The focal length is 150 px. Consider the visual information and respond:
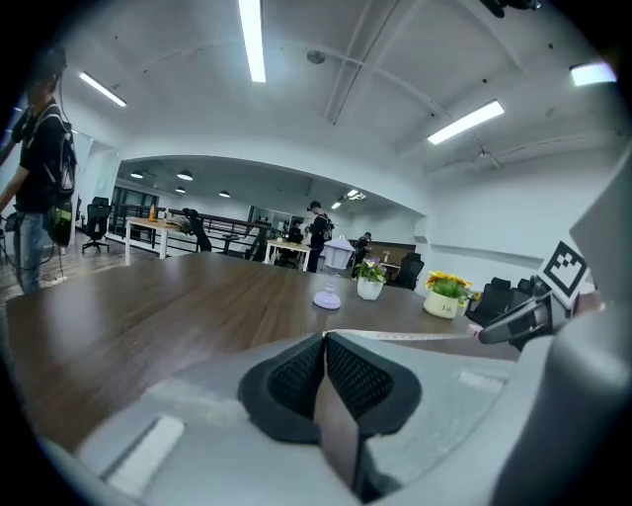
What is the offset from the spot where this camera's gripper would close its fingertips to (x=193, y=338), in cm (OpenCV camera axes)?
(-18.8, 6.4, 4.7)

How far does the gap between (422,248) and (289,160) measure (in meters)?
3.40

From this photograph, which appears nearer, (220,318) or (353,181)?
(220,318)

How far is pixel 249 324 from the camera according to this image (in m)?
0.24

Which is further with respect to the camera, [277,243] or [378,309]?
[277,243]

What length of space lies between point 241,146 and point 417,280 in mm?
4274

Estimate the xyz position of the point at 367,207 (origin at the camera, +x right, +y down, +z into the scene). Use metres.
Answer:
(1.705, -1.728, 4.921)

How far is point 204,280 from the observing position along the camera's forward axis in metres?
0.36

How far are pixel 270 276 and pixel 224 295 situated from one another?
0.25m

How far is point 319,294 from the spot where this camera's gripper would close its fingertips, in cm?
29.3

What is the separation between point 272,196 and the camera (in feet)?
14.71

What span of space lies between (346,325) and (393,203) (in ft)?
10.79

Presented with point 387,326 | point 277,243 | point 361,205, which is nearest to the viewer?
point 387,326

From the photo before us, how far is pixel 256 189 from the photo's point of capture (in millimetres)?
4307

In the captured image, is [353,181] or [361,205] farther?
[361,205]

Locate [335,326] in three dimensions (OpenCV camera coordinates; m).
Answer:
(0.034, 0.149, 0.295)

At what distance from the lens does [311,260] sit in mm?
2924

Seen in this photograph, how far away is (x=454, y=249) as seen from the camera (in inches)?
92.30

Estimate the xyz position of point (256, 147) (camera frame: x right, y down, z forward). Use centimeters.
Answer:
(-117.9, -203.6, 229.3)

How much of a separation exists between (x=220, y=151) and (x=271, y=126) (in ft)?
3.54

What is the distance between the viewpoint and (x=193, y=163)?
331.7 centimetres

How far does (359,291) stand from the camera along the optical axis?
514mm

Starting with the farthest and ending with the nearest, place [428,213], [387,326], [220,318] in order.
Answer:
[428,213]
[387,326]
[220,318]

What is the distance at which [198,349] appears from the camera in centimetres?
14.4

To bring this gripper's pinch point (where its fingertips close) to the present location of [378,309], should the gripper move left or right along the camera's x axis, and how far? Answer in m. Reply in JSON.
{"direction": "right", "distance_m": 0.178}

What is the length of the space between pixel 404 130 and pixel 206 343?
3595 millimetres

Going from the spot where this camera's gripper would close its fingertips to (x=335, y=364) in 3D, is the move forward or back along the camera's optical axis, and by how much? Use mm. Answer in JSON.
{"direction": "back", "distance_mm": 19}
